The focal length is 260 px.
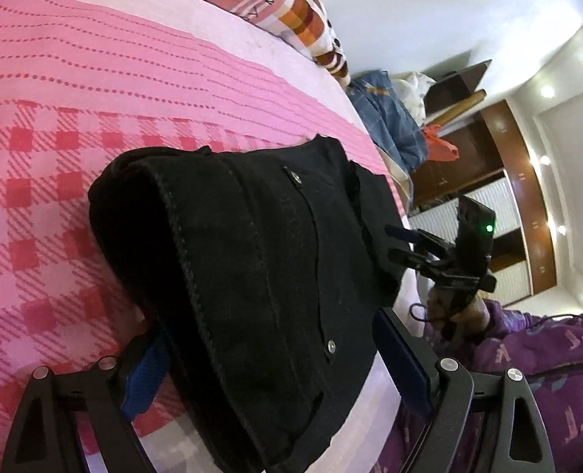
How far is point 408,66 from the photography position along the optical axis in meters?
1.076

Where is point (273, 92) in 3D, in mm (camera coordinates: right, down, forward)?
(-21, -183, 296)

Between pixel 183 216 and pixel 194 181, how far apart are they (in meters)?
0.014

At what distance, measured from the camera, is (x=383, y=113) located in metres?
1.030

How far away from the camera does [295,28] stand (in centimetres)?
41.1

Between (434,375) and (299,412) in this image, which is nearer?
(434,375)

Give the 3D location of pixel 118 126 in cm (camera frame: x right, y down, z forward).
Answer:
(-9.4, -6.1, 11.2)

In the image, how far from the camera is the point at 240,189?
3.77 inches

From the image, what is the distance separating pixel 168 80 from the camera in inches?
6.04

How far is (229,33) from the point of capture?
264 millimetres

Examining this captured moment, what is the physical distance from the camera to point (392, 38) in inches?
30.66

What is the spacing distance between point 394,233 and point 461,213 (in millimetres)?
112

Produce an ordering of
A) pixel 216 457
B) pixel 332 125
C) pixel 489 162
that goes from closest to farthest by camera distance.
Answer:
pixel 216 457
pixel 332 125
pixel 489 162

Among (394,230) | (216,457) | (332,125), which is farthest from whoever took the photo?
(332,125)

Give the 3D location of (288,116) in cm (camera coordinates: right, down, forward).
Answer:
(-0.2, -15.2, 30.7)

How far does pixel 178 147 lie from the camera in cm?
14.4

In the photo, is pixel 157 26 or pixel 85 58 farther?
pixel 157 26

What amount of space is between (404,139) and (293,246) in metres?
1.172

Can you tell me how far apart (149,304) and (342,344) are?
145mm

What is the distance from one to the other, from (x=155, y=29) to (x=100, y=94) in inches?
4.56

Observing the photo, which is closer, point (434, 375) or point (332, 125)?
point (434, 375)

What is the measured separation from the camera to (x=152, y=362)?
0.075 meters

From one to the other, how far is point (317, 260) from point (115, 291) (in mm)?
114
